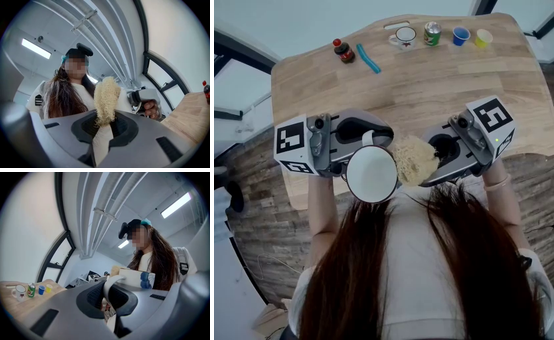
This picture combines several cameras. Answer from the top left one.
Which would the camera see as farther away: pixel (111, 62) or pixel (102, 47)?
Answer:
Pixel (111, 62)
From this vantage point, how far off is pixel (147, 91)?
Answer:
0.09 m
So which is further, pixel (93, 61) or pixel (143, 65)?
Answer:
Pixel (93, 61)
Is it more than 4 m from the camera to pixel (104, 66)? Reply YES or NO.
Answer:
NO
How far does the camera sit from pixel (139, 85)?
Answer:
2.00 m
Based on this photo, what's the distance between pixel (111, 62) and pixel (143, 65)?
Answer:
1.03 m
